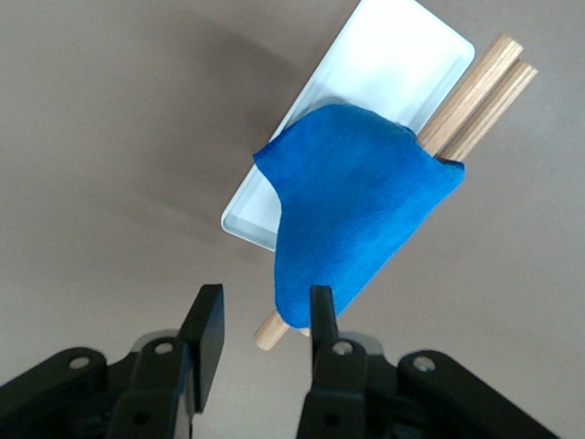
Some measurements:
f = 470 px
the bright blue towel at pixel (357, 203) left/right from fingers: right: 0.047 metres
gap fingertips the white tray at pixel (399, 54): 0.267 metres
the bright blue towel at pixel (357, 203) camera depth: 0.274 metres
Cam view up-or-down from the tool axis for the bright blue towel at pixel (357, 203): up
